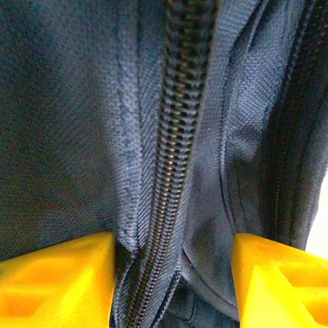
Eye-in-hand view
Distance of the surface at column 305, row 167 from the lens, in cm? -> 9.1
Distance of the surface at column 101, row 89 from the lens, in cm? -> 6.9
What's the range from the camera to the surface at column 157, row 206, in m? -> 0.079
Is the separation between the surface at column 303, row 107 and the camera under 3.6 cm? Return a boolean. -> False
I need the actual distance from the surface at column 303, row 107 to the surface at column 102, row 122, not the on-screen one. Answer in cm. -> 6.6
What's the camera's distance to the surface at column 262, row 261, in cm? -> 7.0
